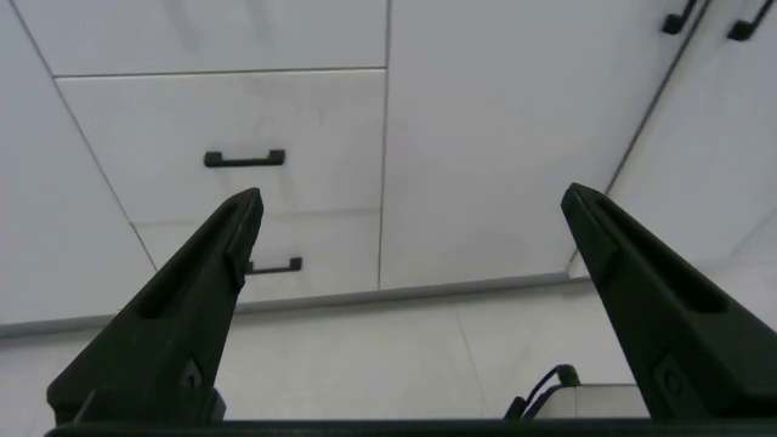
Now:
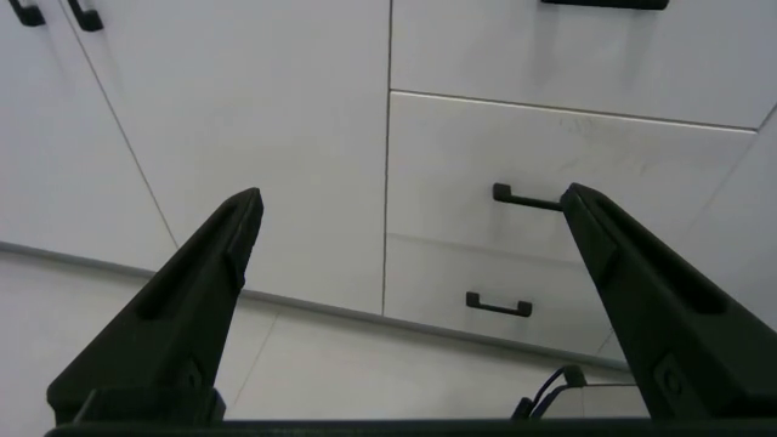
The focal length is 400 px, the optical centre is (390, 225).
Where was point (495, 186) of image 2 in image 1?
[207, 154]
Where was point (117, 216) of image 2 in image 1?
out of view
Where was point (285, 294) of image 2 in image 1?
[66, 309]
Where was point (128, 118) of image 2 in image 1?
out of view
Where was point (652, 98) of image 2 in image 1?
[294, 53]
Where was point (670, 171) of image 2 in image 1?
[343, 114]
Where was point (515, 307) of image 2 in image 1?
[288, 264]
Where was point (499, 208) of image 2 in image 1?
[222, 173]
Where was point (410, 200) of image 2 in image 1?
[139, 183]
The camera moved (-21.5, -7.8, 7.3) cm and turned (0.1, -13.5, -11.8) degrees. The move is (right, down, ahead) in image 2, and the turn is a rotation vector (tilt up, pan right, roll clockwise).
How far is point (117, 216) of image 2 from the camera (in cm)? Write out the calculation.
In image 1: out of view, so can't triangulate
Estimated depth ≈ 68.5 cm
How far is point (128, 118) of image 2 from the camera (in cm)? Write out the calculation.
In image 1: out of view, so can't triangulate
Estimated depth ≈ 53.6 cm
